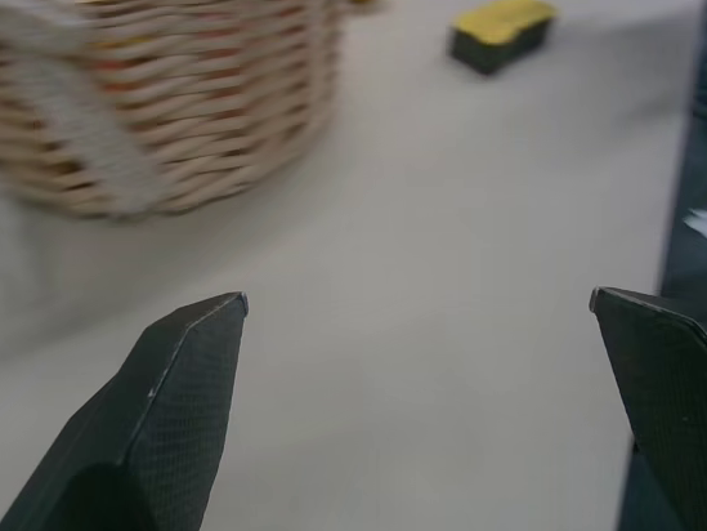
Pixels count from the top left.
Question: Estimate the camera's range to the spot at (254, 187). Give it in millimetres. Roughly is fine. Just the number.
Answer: 219

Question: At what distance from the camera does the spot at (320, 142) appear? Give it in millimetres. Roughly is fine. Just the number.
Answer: 237

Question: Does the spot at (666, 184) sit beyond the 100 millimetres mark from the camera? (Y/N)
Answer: Y

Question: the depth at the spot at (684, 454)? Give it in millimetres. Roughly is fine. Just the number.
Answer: 71

